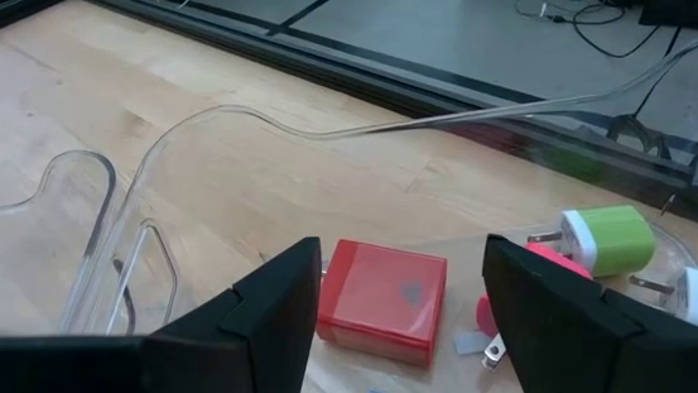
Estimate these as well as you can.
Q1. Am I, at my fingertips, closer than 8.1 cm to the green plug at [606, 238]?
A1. No.

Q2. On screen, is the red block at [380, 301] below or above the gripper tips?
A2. Below.

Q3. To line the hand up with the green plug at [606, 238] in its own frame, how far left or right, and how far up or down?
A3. Right by 9.9 cm and down by 3.1 cm.

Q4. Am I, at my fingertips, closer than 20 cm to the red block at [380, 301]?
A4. Yes.

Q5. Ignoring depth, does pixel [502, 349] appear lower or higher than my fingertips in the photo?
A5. Lower.

